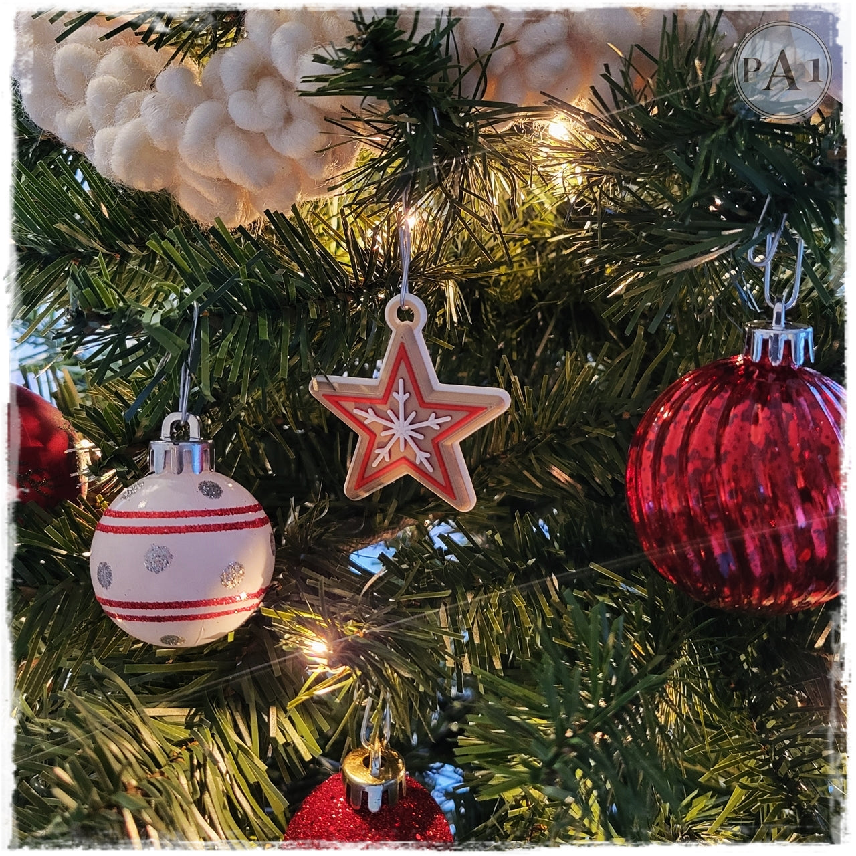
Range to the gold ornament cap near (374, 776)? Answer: The depth is 43.2 centimetres.
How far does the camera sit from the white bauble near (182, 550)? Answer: Estimated at 41.4 centimetres.
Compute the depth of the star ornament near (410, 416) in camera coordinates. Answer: Depth: 44.6 centimetres.
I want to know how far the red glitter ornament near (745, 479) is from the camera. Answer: 38.7 centimetres or so.
